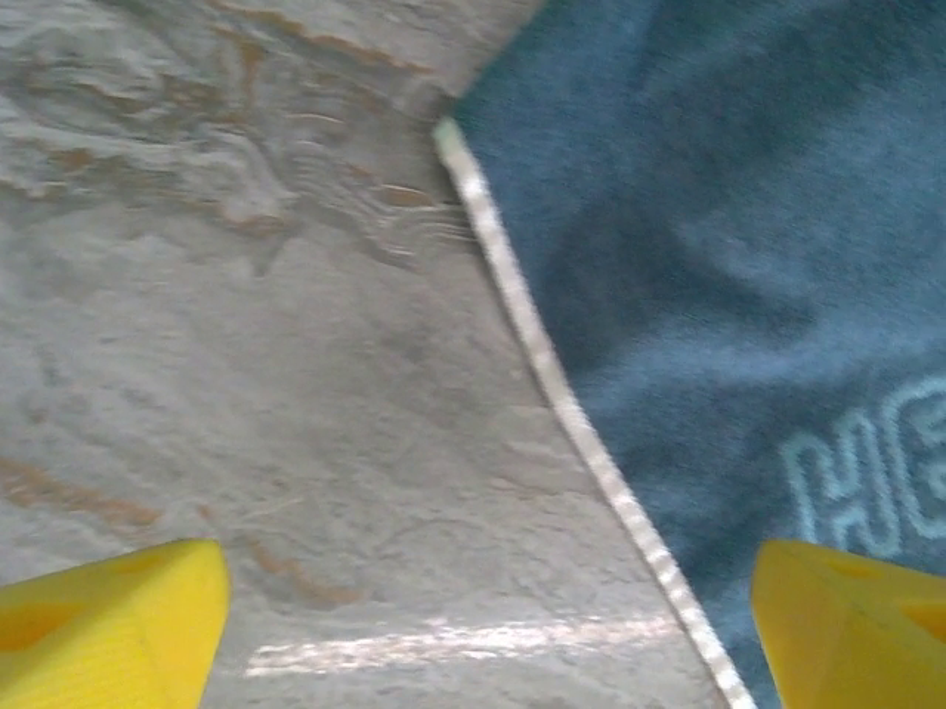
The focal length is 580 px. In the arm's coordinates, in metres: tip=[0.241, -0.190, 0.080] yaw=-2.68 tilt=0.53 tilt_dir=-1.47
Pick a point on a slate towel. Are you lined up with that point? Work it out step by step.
Slate towel: at (701, 183)
Where the gripper would land: (439, 497)
Error right in the picture ≈ 0.072 m
Error up in the picture ≈ 0.086 m
Picture right, in the arm's axes = (cos(yaw), sin(yaw)) = (cos(-2.68), sin(-2.68)) = (-0.895, -0.445)
Picture up, in the arm's axes = (-sin(yaw), cos(yaw)) = (0.445, -0.895)
Move = error right * picture right + error up * picture up = 0.072 * (-0.895, -0.445) + 0.086 * (0.445, -0.895) = (-0.026, -0.109) m
New position = tip + move = (0.241, -0.190) + (-0.026, -0.109) = (0.215, -0.299) m
Distance to move = sqrt((-0.026)^2 + (-0.109)^2) = 0.112 m
Lined up (within 0.02 m)? 0.112 >= 0.02, so no
